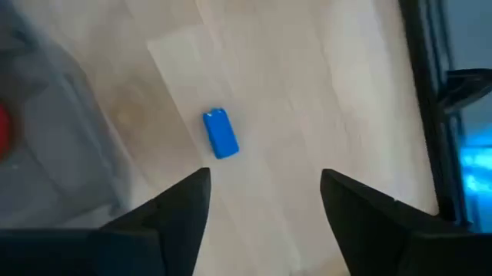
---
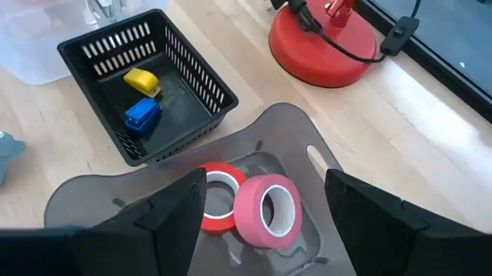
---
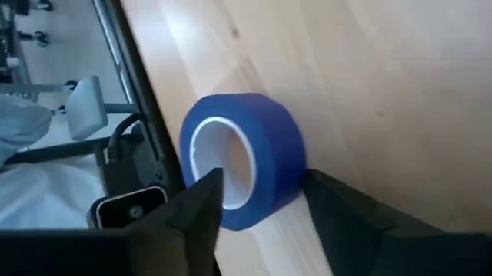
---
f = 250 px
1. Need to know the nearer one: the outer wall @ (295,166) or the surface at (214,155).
outer wall @ (295,166)
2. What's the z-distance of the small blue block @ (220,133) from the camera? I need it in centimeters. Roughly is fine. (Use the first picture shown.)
20
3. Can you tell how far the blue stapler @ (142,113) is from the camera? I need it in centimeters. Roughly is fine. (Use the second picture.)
25
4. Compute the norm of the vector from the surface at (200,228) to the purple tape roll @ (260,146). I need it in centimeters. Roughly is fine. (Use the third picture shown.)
4
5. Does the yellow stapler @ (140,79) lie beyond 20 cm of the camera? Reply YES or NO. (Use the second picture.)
YES
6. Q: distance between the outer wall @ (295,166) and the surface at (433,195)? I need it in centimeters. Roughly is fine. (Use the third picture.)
5
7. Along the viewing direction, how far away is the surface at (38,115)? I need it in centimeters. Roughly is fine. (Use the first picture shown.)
17
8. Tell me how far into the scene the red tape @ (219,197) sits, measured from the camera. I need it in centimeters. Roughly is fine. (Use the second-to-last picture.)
24
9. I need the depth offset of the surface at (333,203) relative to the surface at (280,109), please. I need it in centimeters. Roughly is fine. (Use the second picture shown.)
-21
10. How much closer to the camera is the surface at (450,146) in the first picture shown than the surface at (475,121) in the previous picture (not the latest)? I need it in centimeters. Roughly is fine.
5
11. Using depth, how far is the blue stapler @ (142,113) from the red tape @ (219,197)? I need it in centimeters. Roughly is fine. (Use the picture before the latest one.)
12
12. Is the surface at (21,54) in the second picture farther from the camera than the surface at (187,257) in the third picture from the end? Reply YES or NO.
YES
